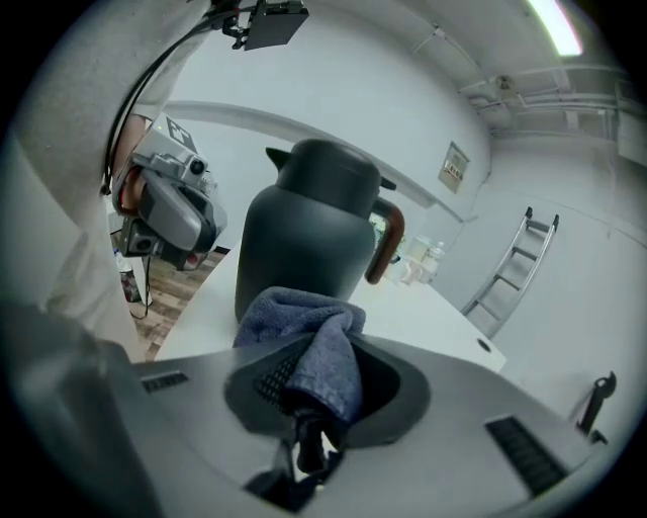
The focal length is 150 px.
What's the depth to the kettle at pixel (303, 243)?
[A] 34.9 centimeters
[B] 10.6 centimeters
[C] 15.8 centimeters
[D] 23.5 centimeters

B

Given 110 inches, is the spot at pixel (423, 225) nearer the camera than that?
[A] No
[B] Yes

B

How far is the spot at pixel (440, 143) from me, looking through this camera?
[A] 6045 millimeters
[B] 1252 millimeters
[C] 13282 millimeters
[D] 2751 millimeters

B

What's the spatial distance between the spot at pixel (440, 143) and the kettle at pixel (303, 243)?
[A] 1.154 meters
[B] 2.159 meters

B

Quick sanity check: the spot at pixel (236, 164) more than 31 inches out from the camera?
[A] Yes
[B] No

A

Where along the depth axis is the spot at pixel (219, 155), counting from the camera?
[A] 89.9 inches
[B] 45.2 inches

B

